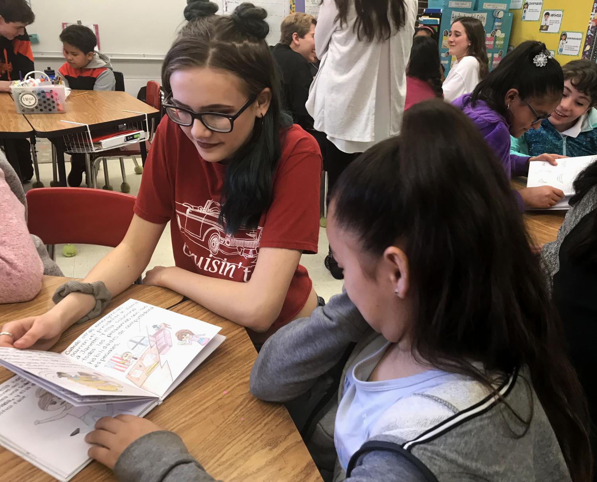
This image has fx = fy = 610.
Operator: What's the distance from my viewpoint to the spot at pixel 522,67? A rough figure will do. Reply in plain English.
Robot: The z-distance from the camera to the spot at pixel 522,67 is 1565 mm.
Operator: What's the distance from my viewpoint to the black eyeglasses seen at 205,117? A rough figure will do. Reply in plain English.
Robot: The z-distance from the camera to the black eyeglasses seen at 205,117 is 1051 mm.
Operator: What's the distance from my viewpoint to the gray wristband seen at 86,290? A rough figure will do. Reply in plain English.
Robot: The z-distance from the camera to the gray wristband seen at 86,290 is 1021 mm.
